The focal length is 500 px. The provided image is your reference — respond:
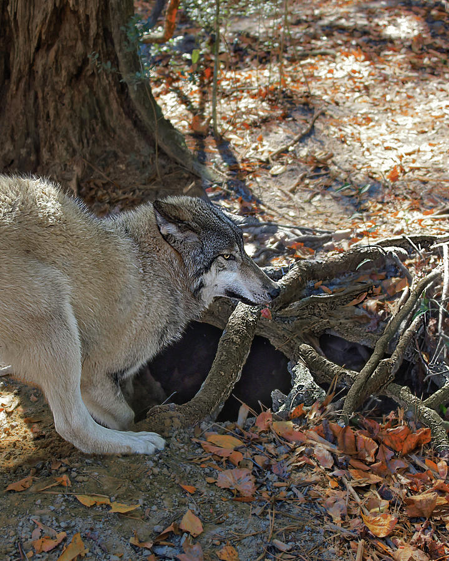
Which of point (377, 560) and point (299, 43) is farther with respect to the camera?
point (299, 43)

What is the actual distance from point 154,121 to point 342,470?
5.10 m

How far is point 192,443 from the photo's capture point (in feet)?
13.5

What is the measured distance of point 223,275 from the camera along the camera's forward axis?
4426 mm

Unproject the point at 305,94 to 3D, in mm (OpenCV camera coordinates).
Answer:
(1548, -3567, 9617)

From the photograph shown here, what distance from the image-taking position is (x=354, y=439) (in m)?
4.02

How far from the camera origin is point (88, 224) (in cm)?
404

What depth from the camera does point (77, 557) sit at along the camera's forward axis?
2.90 meters

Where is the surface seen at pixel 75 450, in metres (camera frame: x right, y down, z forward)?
(-1.19, 1.36, 4.00)

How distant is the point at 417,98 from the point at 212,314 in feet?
21.2

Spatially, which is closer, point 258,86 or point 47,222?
point 47,222

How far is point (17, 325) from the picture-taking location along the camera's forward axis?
3.47 m

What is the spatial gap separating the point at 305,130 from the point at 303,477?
625 cm

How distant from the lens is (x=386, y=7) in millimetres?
12938

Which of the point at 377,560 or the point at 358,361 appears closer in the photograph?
the point at 377,560

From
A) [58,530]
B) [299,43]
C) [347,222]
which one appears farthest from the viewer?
[299,43]

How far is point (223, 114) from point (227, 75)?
6.27 feet

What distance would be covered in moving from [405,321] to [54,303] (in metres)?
3.19

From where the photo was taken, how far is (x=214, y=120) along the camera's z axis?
27.2 feet

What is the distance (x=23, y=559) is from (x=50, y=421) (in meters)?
1.63

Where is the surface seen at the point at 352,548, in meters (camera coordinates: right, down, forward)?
(0.82, 1.72, 3.21)

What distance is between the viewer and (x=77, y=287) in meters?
3.77

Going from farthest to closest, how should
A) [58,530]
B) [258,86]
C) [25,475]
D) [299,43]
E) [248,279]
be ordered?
[299,43] > [258,86] > [248,279] > [25,475] > [58,530]
